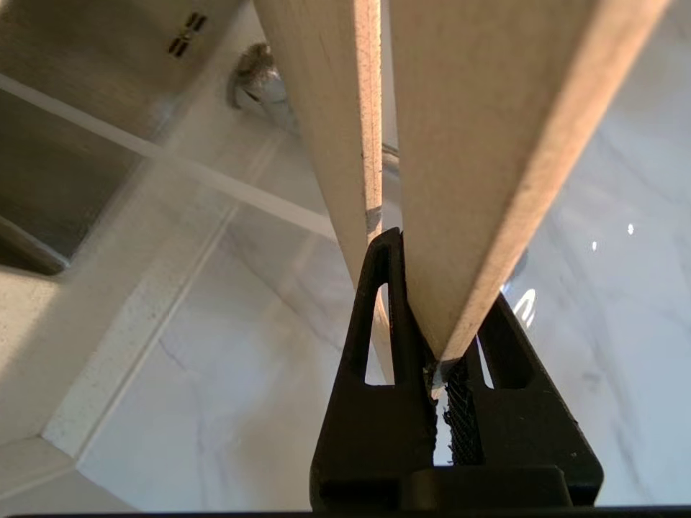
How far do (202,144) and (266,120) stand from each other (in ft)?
0.27

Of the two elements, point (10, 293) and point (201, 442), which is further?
point (201, 442)

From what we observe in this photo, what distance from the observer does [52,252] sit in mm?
421

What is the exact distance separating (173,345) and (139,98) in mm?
250

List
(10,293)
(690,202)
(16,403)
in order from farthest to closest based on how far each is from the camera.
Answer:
(690,202) → (16,403) → (10,293)

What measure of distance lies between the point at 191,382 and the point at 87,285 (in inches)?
5.59

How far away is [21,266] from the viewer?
38.0cm

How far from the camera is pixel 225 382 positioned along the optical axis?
1.626 ft

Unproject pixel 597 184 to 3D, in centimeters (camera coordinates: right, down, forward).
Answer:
(28.2, -8.4, 50.1)

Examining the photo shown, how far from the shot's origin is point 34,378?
0.43 meters

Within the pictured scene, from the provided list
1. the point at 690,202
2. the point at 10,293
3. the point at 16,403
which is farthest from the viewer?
the point at 690,202

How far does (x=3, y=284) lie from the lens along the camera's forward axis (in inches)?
13.76

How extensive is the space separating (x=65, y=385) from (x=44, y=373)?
0.144 ft

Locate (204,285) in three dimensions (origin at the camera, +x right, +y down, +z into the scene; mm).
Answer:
(-153, 29, 516)

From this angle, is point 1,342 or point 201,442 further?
point 201,442

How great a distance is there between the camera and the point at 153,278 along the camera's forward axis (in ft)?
1.67

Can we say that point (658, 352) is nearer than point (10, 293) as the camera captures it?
No

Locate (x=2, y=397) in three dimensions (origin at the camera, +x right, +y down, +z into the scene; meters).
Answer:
(-0.285, 0.115, 0.403)

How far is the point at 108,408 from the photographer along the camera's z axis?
19.49 inches

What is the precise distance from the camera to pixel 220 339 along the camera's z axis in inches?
19.86

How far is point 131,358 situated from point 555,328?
1.467 feet

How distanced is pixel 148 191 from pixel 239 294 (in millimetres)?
138

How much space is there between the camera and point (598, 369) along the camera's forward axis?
46.4 centimetres
